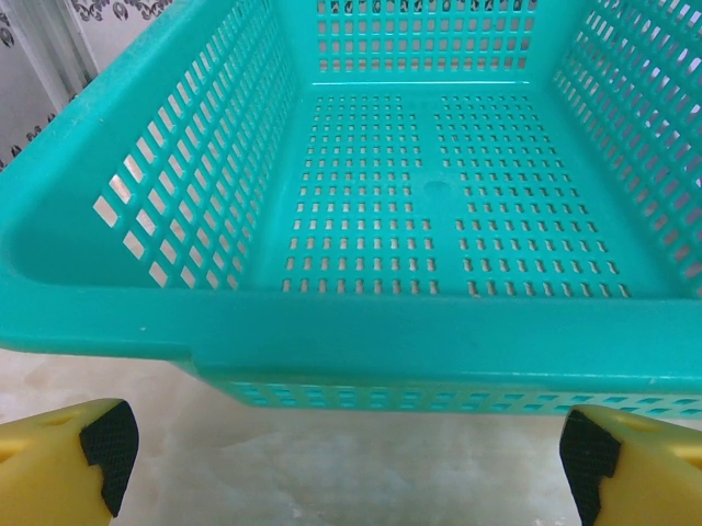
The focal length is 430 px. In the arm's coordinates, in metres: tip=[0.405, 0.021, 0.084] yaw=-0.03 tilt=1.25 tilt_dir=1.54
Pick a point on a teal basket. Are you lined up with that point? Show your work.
Teal basket: at (408, 205)
Where the gripper would land if it went straight down: (347, 423)
Error right in the picture ≈ 0.035 m
Error up in the picture ≈ 0.164 m
Picture right, in the arm's axes = (cos(yaw), sin(yaw)) = (cos(-0.03), sin(-0.03)) = (1.000, -0.030)
Picture up, in the arm's axes = (-sin(yaw), cos(yaw)) = (0.030, 1.000)
Move = error right * picture right + error up * picture up = 0.035 * (1.000, -0.030) + 0.164 * (0.030, 1.000) = (0.040, 0.163) m
Target = tip + move = (0.405, 0.021) + (0.040, 0.163) = (0.445, 0.184) m
Distance to move = sqrt(0.040^2 + 0.163^2) = 0.168 m
Lined up (within 0.02 m)? 0.168 >= 0.02, so no
